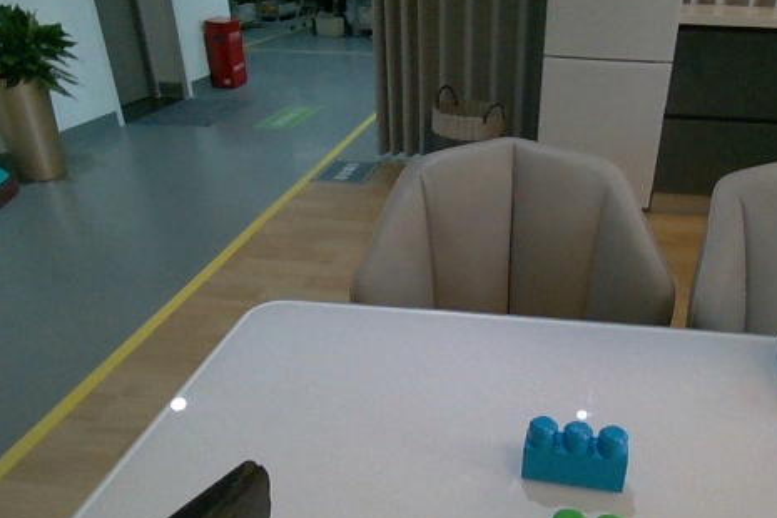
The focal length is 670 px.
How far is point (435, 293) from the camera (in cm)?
102.7
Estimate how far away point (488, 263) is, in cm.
101.0
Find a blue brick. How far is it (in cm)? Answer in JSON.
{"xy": [567, 458], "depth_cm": 59.9}
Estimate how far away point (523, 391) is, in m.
0.760
